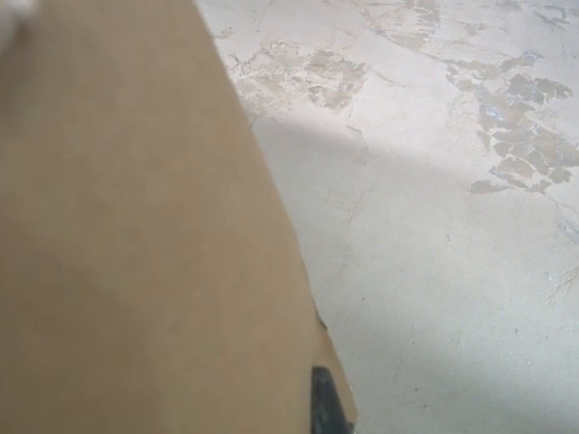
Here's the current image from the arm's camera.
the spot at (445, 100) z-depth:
0.388 m
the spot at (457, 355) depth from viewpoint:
0.276 m
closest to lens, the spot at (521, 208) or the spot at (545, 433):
The spot at (545, 433)
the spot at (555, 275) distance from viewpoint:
0.294 m
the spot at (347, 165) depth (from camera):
0.361 m
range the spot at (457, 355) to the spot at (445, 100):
0.241 m
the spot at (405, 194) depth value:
0.341 m
